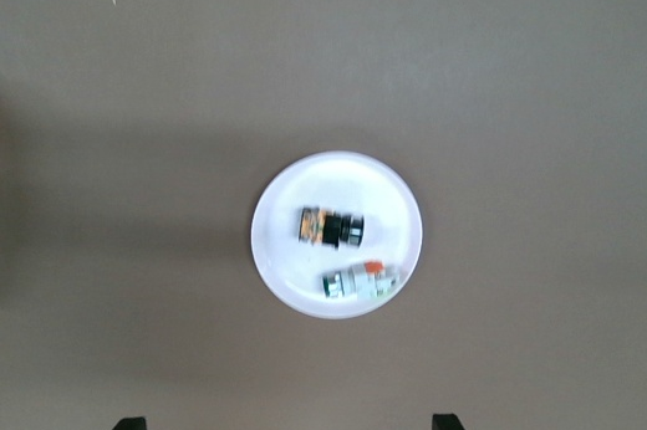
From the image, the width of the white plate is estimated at 18.4 centimeters.
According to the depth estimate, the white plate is 51.2 centimeters from the camera.
